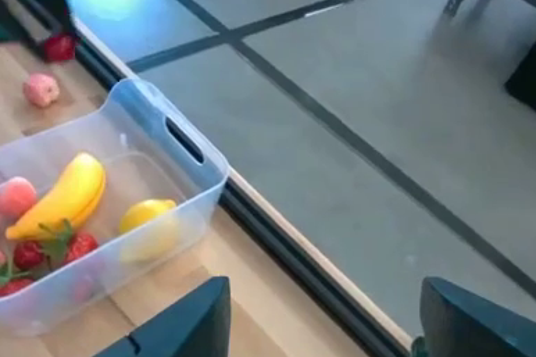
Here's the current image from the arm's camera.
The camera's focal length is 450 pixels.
In the image, the sideways direction away from the small pink fruit seen at [14, 195] for the gripper is right.
For the banana seen at [70, 202] to end up where the small pink fruit seen at [14, 195] is, the camera-frame move is 1.6 in left, 0.2 in up and 0.3 in back.
